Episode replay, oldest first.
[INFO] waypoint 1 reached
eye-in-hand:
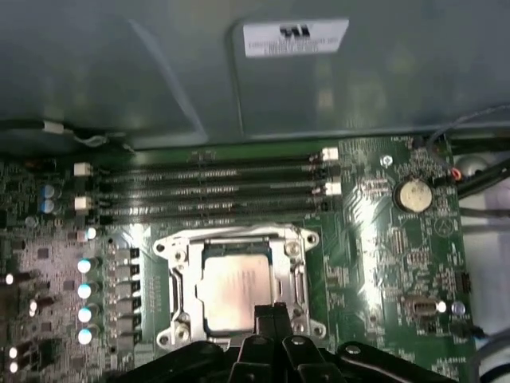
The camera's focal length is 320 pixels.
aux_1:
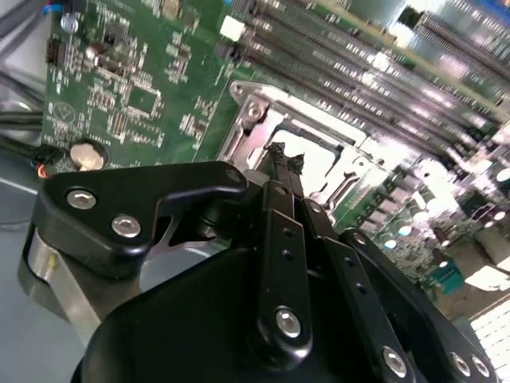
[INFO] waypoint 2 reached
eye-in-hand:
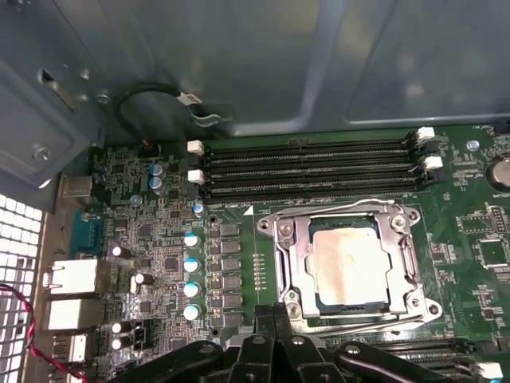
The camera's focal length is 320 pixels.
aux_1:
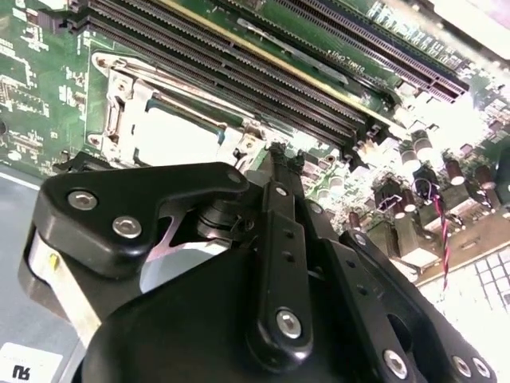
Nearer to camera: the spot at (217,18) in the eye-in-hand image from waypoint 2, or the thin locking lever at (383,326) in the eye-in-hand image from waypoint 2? spot at (217,18) in the eye-in-hand image from waypoint 2
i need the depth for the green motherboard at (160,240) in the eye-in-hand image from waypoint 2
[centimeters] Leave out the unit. 19.6
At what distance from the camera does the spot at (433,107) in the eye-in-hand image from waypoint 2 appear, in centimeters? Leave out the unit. 20.1
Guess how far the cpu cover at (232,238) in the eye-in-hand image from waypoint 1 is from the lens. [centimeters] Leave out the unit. 19.4
